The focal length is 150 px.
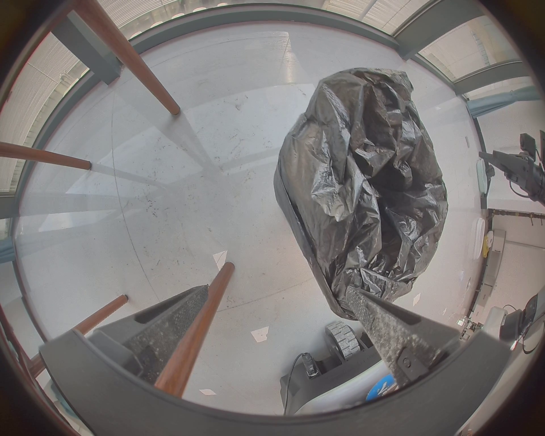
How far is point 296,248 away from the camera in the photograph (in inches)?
16.87

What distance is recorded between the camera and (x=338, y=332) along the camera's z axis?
13.85 inches
